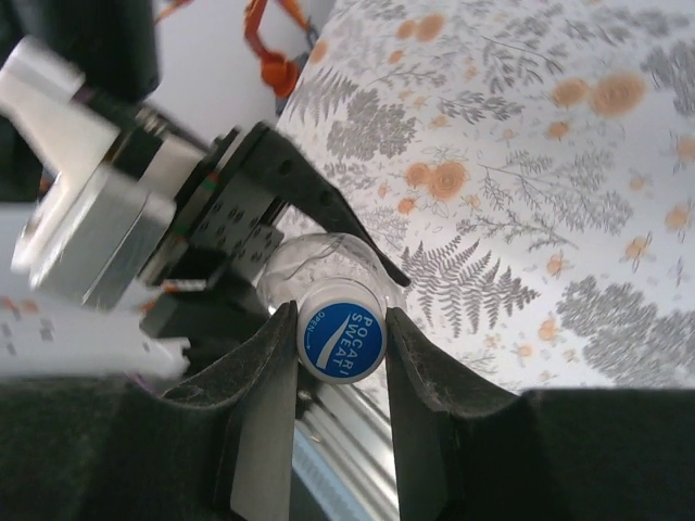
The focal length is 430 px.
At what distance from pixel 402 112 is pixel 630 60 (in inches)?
9.74

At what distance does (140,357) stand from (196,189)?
0.318 meters

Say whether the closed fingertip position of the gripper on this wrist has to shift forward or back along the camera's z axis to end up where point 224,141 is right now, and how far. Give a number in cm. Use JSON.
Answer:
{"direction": "forward", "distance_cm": 3.6}

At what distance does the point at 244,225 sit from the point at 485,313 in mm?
279

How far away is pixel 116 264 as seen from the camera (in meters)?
0.129

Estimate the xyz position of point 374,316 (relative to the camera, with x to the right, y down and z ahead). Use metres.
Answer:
(0.007, 0.016, 0.121)

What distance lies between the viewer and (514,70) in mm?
452

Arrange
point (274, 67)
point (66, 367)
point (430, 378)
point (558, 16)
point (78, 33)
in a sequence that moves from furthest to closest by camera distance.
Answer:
point (274, 67) > point (558, 16) > point (66, 367) > point (78, 33) > point (430, 378)

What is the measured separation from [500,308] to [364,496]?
36.1 cm

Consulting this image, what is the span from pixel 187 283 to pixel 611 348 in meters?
0.321

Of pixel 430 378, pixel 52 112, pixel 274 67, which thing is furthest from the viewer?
pixel 274 67

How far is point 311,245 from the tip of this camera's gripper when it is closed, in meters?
0.064

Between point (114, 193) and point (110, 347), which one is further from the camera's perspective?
point (110, 347)

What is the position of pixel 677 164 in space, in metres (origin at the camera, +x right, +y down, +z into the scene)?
(0.261, -0.075, 0.337)

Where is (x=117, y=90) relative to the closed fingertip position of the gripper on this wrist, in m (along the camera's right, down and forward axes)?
(-0.105, -0.097, 0.047)

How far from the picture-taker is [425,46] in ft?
1.784

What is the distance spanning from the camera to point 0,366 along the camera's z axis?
367 mm

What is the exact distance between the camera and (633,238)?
1.131 feet

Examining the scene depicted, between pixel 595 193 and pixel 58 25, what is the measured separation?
390 millimetres

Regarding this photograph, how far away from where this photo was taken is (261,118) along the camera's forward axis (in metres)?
0.777

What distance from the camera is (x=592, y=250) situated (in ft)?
1.190

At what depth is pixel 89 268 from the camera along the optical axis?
12.5 cm

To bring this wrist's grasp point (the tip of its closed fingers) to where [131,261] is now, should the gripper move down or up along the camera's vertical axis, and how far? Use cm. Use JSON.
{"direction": "up", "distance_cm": 1.8}

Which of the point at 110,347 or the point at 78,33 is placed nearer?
the point at 78,33

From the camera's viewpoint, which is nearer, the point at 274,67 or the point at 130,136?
the point at 130,136

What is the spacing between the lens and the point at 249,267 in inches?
9.73

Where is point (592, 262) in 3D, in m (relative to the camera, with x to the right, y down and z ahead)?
(0.206, 0.003, 0.361)
